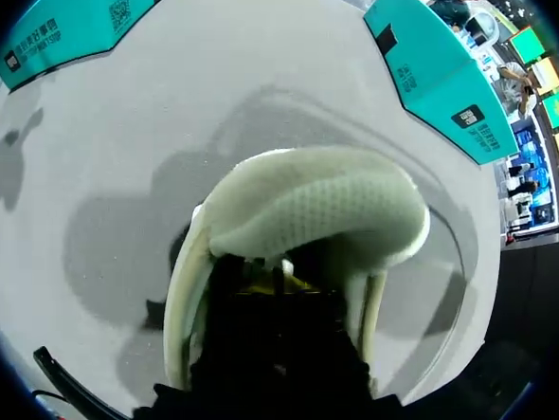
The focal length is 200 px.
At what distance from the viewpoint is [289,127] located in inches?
6.38

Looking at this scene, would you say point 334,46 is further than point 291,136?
Yes

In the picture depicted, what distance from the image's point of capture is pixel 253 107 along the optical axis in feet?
0.51

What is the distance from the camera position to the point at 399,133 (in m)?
0.21

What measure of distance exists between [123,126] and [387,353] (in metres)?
0.35

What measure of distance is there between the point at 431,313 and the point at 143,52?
48.3 cm

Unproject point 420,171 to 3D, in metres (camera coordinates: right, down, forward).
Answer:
(0.181, -0.047, 0.208)

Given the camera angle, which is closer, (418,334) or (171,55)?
(171,55)

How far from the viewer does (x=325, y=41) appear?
7.90 inches

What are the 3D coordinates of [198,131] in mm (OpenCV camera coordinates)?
(-64, -61, 140)

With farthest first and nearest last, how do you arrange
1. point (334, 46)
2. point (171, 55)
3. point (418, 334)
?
point (334, 46) > point (418, 334) > point (171, 55)

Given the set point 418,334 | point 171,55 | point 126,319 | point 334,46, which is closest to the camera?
point 126,319

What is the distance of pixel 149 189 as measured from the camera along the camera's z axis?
0.407 feet

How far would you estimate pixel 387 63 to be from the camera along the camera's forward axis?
0.23 meters

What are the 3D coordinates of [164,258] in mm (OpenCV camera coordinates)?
(-80, 35, 122)

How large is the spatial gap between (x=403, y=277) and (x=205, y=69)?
29.2 cm

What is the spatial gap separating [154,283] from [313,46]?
30.0cm

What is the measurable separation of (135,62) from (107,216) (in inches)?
6.43

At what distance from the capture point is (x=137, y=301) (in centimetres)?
11.0

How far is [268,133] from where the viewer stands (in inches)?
6.13

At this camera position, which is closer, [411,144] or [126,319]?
[126,319]

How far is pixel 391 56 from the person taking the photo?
218 mm

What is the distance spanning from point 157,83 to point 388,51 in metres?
0.34
